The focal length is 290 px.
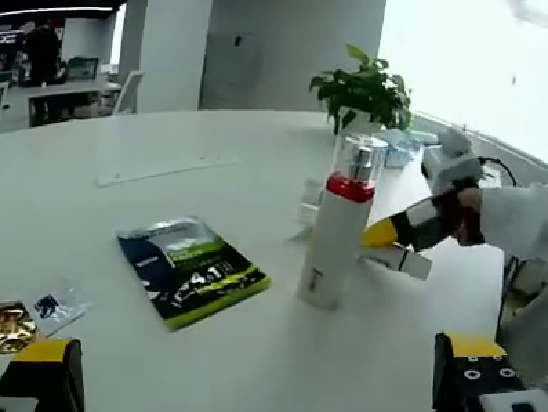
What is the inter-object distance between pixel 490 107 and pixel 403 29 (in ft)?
3.32

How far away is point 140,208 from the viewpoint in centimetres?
38.9

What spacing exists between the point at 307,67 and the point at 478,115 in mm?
1769

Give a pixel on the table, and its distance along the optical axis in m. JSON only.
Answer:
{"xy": [18, 206], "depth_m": 0.321}

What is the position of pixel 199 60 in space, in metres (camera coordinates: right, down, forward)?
(-0.812, -1.620, 2.886)

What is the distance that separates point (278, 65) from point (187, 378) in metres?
3.34

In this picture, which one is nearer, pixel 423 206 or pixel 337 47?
pixel 423 206

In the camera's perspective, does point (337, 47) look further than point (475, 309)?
Yes

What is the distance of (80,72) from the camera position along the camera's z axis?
2802 millimetres

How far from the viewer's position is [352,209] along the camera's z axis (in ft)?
0.76

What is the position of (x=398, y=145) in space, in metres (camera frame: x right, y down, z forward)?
(0.394, -0.189, 0.854)

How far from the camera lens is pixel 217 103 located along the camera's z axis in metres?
3.84

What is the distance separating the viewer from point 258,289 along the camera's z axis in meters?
0.29

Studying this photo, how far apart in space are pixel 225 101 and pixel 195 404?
392.9 centimetres

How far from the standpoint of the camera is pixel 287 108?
122.70 inches

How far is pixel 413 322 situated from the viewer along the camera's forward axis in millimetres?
274

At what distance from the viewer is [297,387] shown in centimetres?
19.4

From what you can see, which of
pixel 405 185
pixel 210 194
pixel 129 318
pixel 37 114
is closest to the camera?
pixel 129 318
